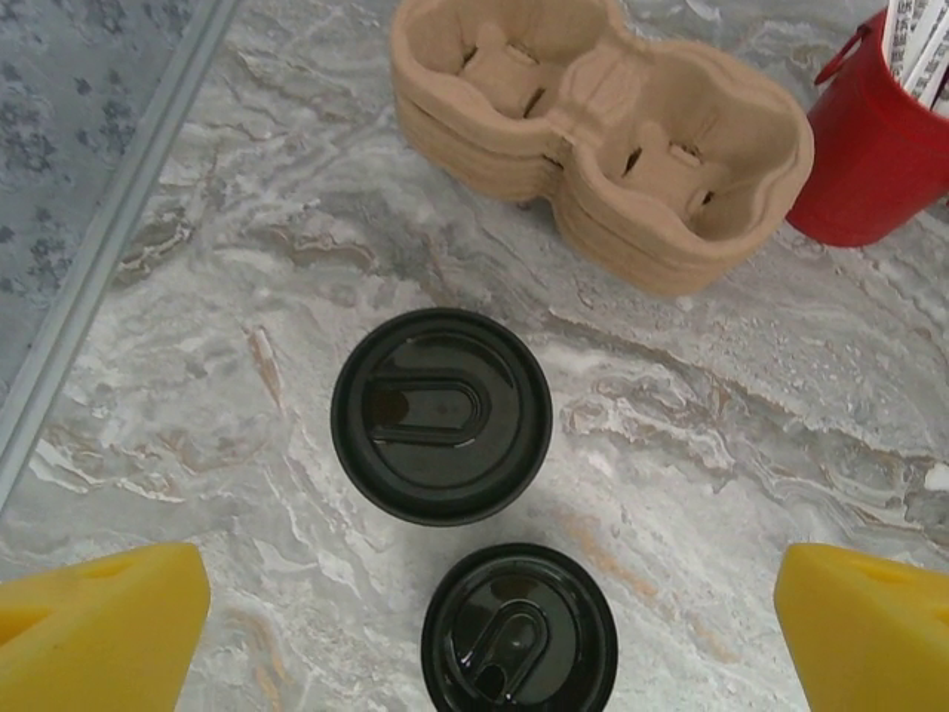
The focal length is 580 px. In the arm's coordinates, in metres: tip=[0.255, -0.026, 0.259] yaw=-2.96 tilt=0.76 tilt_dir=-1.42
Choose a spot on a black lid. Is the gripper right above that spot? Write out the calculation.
Black lid: pixel (442, 422)
Where the gripper would land: (480, 556)
Gap right in the picture ≈ -0.015 m
Gap up in the picture ≈ 0.051 m
Picture right, in the arm's axes = (cos(yaw), sin(yaw)) = (cos(-2.96), sin(-2.96)) = (-0.984, -0.181)
Picture up, in the arm's axes = (-sin(yaw), cos(yaw)) = (0.181, -0.984)
Move = gap right × picture right + gap up × picture up = -0.015 × (-0.984, -0.181) + 0.051 × (0.181, -0.984) = (0.024, -0.047) m
Target = tip + move = (0.255, -0.026) + (0.024, -0.047) = (0.279, -0.073) m
Length of the move = √(0.024² + (-0.047)²) = 0.053 m
Lined up (within 0.02 m)? 0.053 ≥ 0.02, so no
